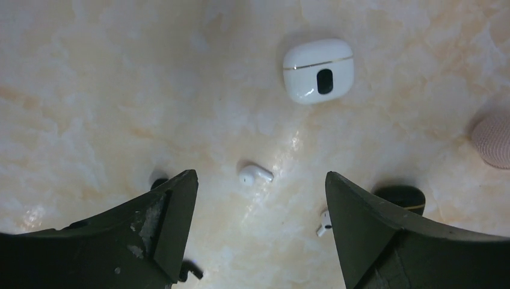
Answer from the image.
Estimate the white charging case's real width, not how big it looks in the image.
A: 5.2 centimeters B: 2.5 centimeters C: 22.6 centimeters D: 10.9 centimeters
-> A
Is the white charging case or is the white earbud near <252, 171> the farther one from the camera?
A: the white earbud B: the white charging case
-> A
